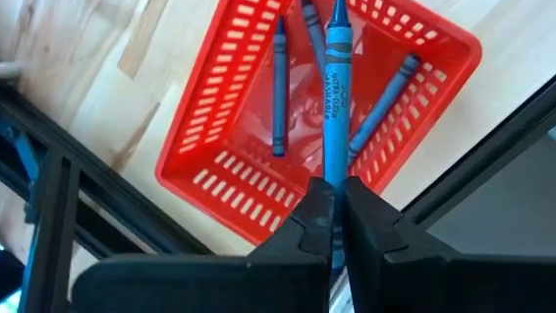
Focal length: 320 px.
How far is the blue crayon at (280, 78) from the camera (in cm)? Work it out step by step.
True size: about 8.9 cm
Edges: (279, 156), (281, 16)
Size in the image = sqrt((281 - 279)^2 + (156 - 16)^2) = 140 px
Depth = focal length * true size / size in the image = 320 * 8.9 / 140 = 20.3 cm
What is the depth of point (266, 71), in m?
0.209
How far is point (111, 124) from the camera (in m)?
0.255
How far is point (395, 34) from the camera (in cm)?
17.7
